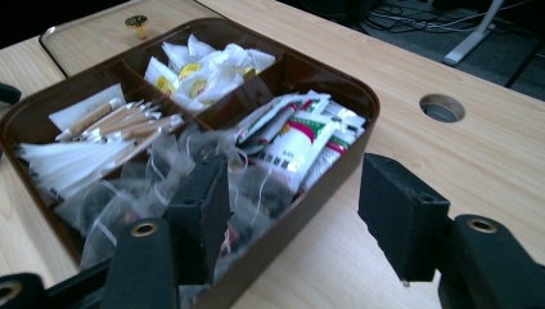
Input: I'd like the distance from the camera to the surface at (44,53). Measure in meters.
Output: Somewhere near 0.41 m.
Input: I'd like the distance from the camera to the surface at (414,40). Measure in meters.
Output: Somewhere near 1.60 m.
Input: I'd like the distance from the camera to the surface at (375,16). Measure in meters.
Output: Somewhere near 1.78 m.
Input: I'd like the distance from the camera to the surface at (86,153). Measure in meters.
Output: Somewhere near 0.22 m.
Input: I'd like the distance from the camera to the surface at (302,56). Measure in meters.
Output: Somewhere near 0.29 m.
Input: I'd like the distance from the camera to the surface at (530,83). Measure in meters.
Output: Somewhere near 1.33 m.
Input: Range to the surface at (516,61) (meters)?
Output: Close to 1.44 m.
